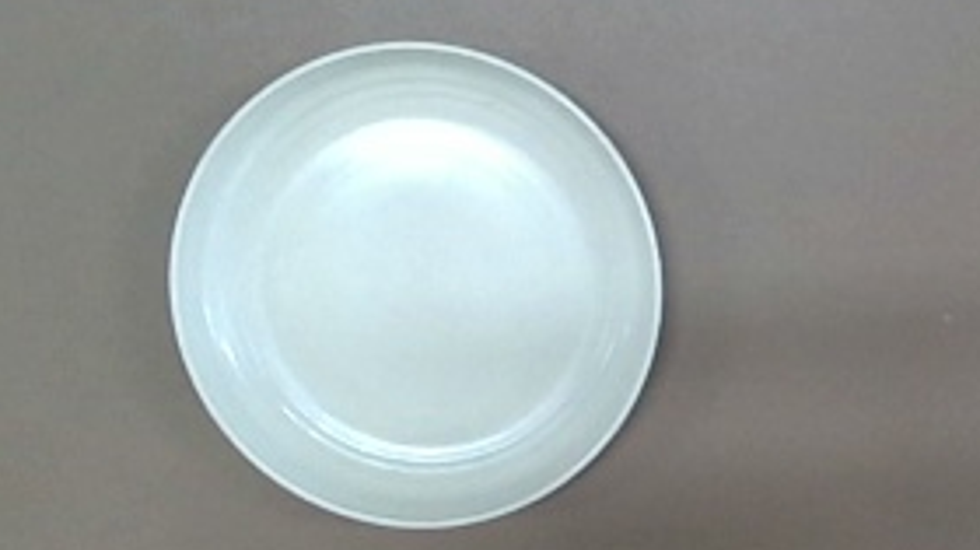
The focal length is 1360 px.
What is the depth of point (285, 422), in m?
0.57
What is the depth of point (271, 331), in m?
0.57
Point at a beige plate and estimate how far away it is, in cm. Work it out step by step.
Position in the image: (418, 285)
Opposite edges: (169, 285), (663, 285)
Apparent size = 663 - 169 = 494 px
Real size: about 20.0 cm
Distance = focal length * real size / apparent size = 1360 * 20.0 / 494 = 55.1 cm
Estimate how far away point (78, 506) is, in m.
0.59
